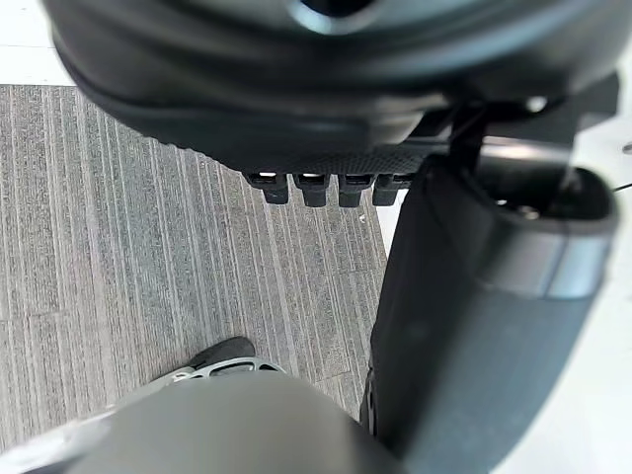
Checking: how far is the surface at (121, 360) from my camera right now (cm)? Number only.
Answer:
51.1
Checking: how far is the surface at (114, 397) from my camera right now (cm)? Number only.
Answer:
49.9
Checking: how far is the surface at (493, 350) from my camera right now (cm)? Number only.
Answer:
4.2
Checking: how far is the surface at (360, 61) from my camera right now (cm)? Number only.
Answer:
3.9
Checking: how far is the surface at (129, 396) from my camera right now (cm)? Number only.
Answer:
50.8
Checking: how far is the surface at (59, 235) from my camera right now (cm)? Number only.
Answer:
51.0
